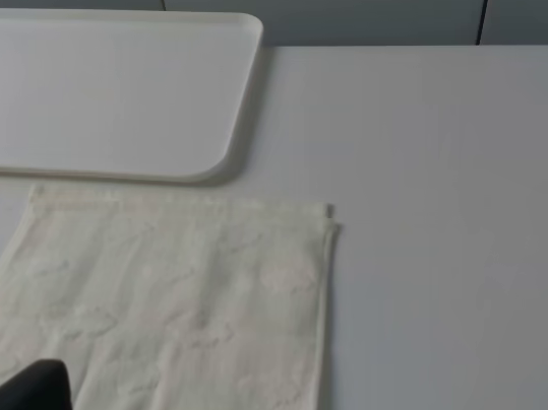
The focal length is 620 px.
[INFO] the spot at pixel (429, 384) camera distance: 39 cm
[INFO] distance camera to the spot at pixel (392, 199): 50 cm
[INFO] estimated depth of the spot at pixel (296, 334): 42 cm
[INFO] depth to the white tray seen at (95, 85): 64 cm
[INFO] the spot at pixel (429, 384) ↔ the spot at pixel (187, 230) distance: 21 cm
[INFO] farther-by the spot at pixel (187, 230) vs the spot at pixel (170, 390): 9 cm
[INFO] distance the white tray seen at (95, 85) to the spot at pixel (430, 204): 36 cm
